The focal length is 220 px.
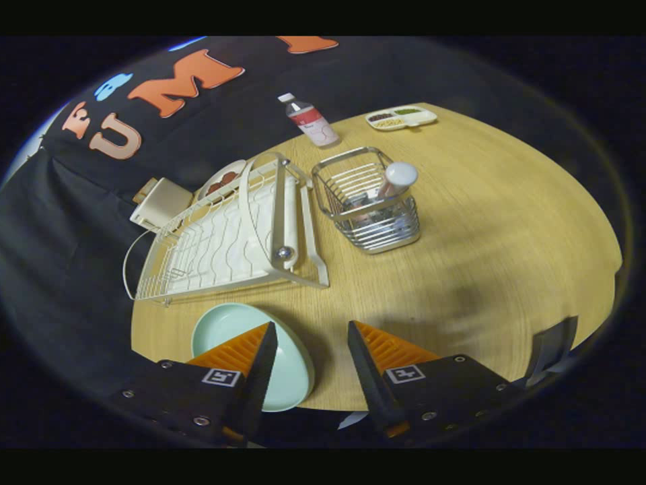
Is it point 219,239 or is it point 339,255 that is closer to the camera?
point 339,255

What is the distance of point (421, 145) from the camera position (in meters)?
0.313

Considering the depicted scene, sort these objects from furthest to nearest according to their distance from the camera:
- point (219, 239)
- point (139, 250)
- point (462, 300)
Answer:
point (139, 250) → point (219, 239) → point (462, 300)

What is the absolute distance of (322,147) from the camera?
1.451 ft

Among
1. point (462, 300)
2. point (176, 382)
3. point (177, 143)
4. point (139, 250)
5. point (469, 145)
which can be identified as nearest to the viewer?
point (176, 382)

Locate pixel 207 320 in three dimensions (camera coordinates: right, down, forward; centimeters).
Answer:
(-17.6, 13.9, 28.7)

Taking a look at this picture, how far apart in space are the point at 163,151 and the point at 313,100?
0.587 metres

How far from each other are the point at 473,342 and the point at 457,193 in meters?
0.203

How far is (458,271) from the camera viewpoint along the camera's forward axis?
202 millimetres

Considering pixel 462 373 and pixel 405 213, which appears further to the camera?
pixel 405 213

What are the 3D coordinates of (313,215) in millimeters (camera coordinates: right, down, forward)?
(-15, -50, 347)

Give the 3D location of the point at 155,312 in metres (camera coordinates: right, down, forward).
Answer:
(-0.436, 0.210, 0.429)

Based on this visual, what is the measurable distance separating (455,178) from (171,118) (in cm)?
82.9

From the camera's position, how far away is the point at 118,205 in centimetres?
74.6

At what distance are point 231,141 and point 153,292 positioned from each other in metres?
0.588

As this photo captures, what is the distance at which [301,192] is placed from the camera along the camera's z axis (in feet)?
1.230

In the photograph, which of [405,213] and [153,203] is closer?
[405,213]

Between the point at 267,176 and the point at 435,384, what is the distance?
0.511m

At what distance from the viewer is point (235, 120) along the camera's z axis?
0.561m

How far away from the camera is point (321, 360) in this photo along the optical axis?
0.746 feet

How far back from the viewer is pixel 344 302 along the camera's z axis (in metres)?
0.252

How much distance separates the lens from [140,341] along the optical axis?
1.339 feet

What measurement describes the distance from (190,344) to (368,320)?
0.333m
